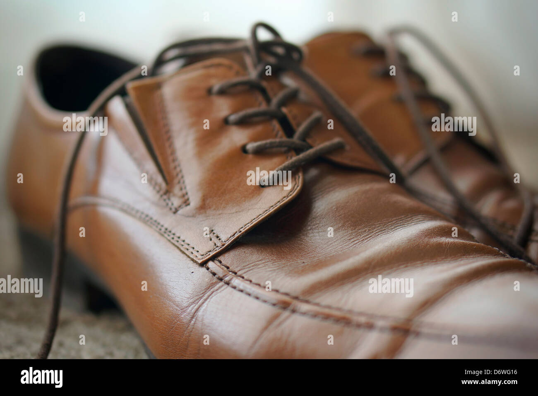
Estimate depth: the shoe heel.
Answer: Approximately 276 millimeters.
